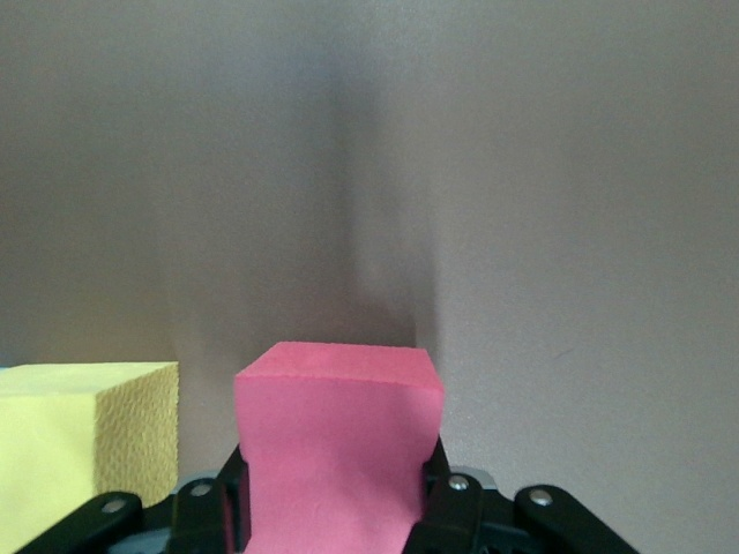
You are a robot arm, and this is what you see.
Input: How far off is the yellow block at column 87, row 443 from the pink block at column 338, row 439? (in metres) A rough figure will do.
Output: Around 0.07 metres
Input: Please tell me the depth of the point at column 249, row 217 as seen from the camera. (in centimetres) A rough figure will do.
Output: Around 19 centimetres
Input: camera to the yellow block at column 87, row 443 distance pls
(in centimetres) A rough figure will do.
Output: Around 13 centimetres
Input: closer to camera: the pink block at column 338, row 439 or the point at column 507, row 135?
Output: The pink block at column 338, row 439
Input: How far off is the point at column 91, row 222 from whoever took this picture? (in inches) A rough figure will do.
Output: Around 7 inches
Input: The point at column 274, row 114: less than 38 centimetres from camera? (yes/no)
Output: Yes
